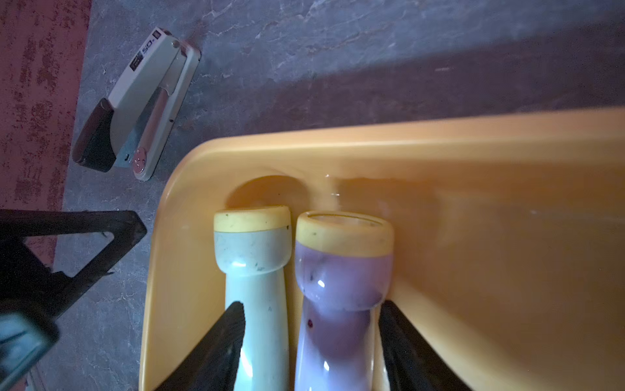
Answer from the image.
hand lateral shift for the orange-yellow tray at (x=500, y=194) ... 8 cm right
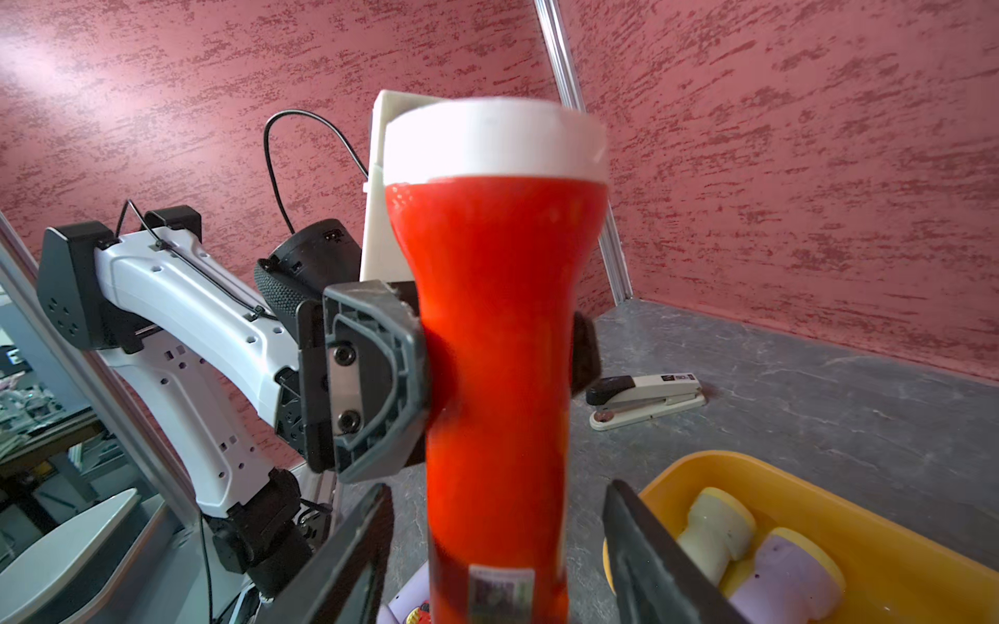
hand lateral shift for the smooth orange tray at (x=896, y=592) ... 26 cm right
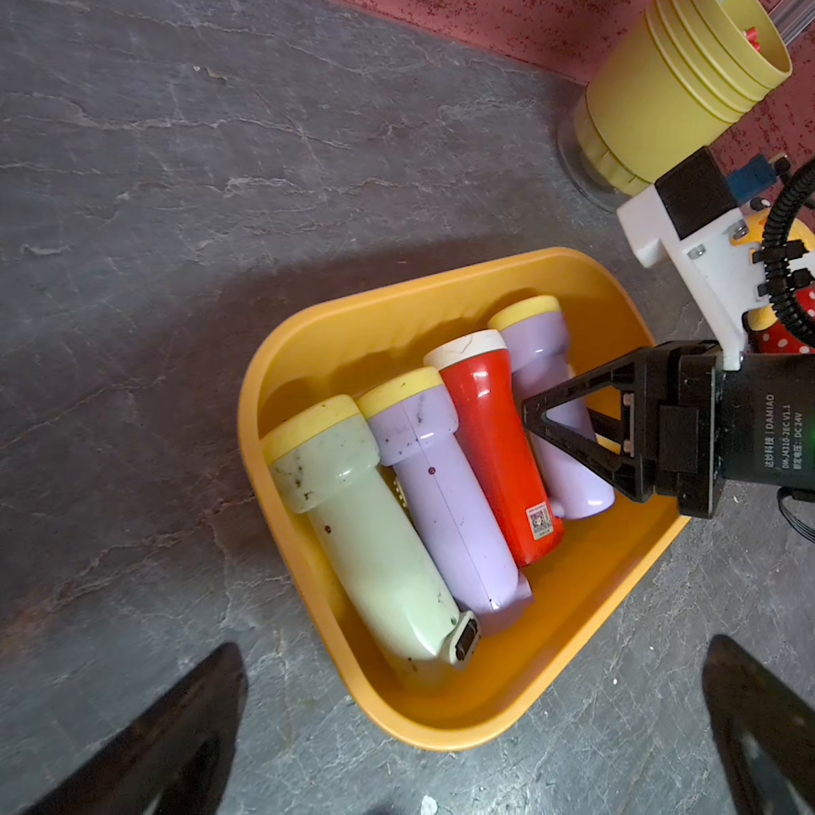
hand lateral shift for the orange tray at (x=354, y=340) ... 6 cm left
